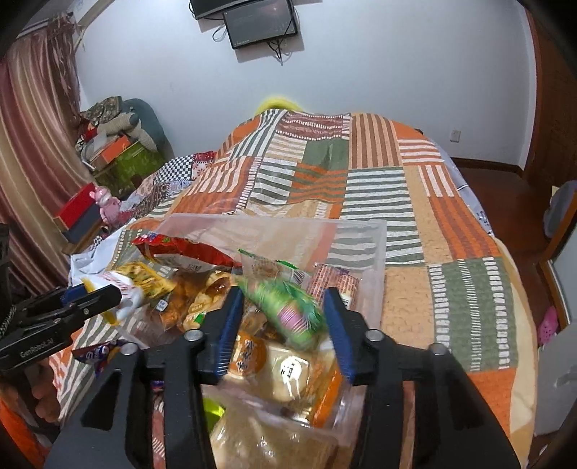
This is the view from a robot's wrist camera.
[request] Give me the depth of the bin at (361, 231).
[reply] 7.1 inches
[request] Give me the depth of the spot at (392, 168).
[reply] 16.1 inches
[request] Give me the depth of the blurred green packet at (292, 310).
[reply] 5.3 inches
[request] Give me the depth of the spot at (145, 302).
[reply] 6.6 inches
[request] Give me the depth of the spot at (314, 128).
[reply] 21.7 inches
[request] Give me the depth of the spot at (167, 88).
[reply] 45.8 inches
